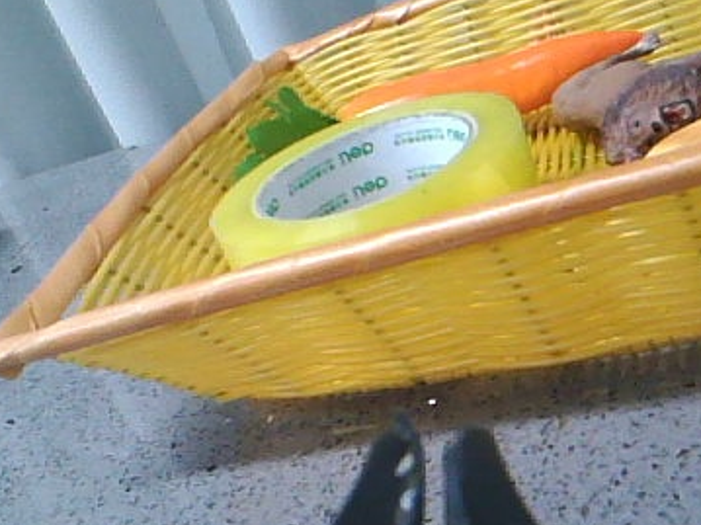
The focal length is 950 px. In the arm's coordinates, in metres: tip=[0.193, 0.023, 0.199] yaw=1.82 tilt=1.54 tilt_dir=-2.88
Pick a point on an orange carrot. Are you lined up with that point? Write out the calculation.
Orange carrot: pixel (494, 75)
Going straight down, the gripper lands: below the image
Error right in the image: about 0.024 m
Error up in the image: about 0.325 m
Image right, in the arm's axes = (cos(yaw), sin(yaw)) = (cos(1.82), sin(1.82)) = (-0.247, 0.969)
Image up, in the arm's axes = (-sin(yaw), cos(yaw)) = (-0.969, -0.247)
Move = error right * image right + error up * image up = 0.024 * (-0.247, 0.969) + 0.325 * (-0.969, -0.247) = (-0.321, -0.057) m
Target = tip + move = (0.193, 0.023) + (-0.321, -0.057) = (-0.128, -0.034) m
Length of the move = sqrt((-0.321)^2 + (-0.057)^2) = 0.326 m
Lined up (within 0.02 m)? 0.326 >= 0.02, so no
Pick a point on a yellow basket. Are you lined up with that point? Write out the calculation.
Yellow basket: pixel (612, 260)
Going straight down, the gripper lands: below the image
Error right in the image: about 0.035 m
Error up in the image: about 0.114 m
Image right, in the arm's axes = (cos(yaw), sin(yaw)) = (cos(1.82), sin(1.82)) = (-0.247, 0.969)
Image up, in the arm's axes = (-sin(yaw), cos(yaw)) = (-0.969, -0.247)
Move = error right * image right + error up * image up = 0.035 * (-0.247, 0.969) + 0.114 * (-0.969, -0.247) = (-0.119, 0.006) m
Target = tip + move = (0.193, 0.023) + (-0.119, 0.006) = (0.074, 0.029) m
Length of the move = sqrt((-0.119)^2 + 0.006^2) = 0.119 m
Lined up (within 0.02 m)? 0.119 >= 0.02, so no
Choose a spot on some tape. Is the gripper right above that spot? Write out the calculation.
Tape: pixel (371, 176)
Going straight down, the gripper lands: below the image
Error right in the image: about -0.033 m
Error up in the image: about 0.254 m
Image right, in the arm's axes = (cos(yaw), sin(yaw)) = (cos(1.82), sin(1.82)) = (-0.247, 0.969)
Image up, in the arm's axes = (-sin(yaw), cos(yaw)) = (-0.969, -0.247)
Move = error right * image right + error up * image up = -0.033 * (-0.247, 0.969) + 0.254 * (-0.969, -0.247) = (-0.238, -0.095) m
Target = tip + move = (0.193, 0.023) + (-0.238, -0.095) = (-0.045, -0.072) m
Length of the move = sqrt((-0.238)^2 + (-0.095)^2) = 0.256 m
Lined up (within 0.02 m)? 0.256 >= 0.02, so no
